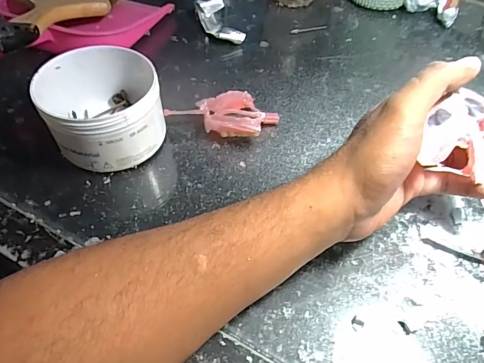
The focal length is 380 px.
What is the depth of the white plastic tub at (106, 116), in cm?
32.3
